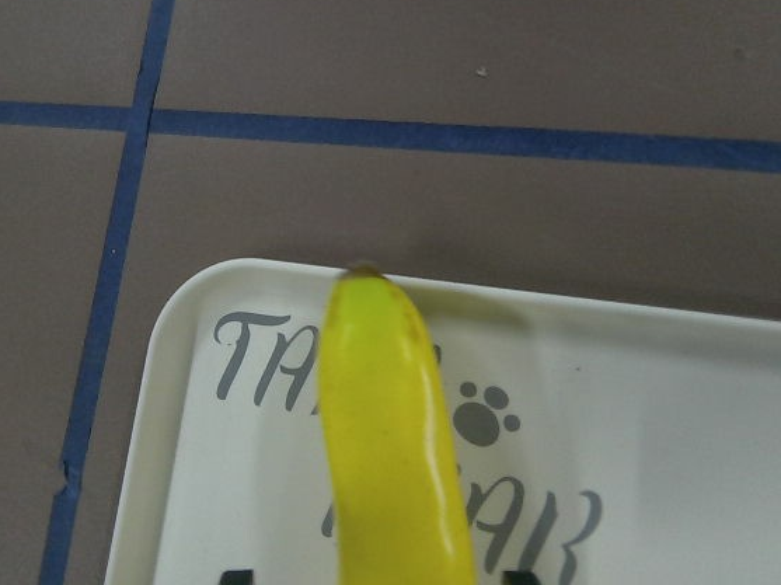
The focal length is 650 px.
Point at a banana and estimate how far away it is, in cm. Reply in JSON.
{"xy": [383, 415], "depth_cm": 15.7}
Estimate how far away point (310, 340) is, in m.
0.22
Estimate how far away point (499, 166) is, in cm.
21.6
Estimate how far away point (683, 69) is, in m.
0.21
